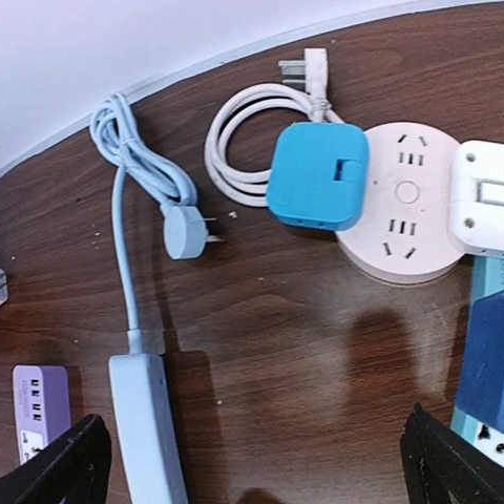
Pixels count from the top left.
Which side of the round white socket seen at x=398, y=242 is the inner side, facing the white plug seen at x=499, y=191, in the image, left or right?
right
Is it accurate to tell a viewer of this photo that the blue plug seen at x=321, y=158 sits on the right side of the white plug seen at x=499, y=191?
no
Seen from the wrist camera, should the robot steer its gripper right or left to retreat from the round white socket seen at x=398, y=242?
left
